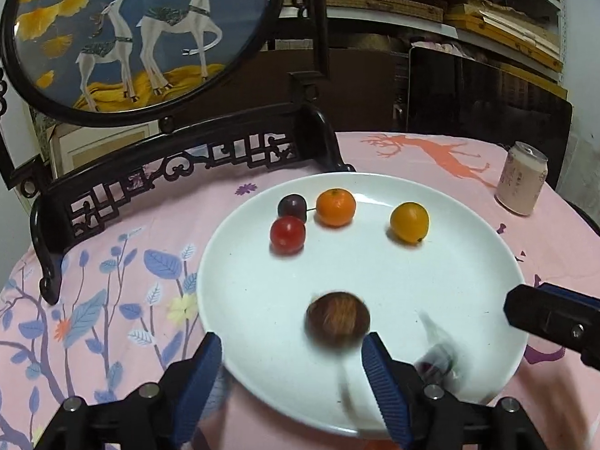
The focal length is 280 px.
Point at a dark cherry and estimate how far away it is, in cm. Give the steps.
Pixel: (294, 205)
Edges: (279, 203), (307, 209)
Apparent size = sqrt((307 - 279)^2 + (209 - 203)^2) = 29 px
Physical size: about 2.6 cm
Depth = focal length * physical size / apparent size = 280 * 2.6 / 29 = 25.1 cm
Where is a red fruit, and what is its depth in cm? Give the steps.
Pixel: (289, 229)
Edges: (287, 216), (287, 254)
Apparent size = 254 - 216 = 38 px
Physical size: about 3.2 cm
Depth = focal length * physical size / apparent size = 280 * 3.2 / 38 = 23.6 cm
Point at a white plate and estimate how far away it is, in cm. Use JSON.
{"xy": [253, 295], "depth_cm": 20.7}
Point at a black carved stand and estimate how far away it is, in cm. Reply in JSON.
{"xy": [75, 207], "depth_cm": 24.9}
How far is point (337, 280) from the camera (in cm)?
21.6
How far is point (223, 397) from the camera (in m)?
0.156
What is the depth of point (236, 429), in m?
0.141
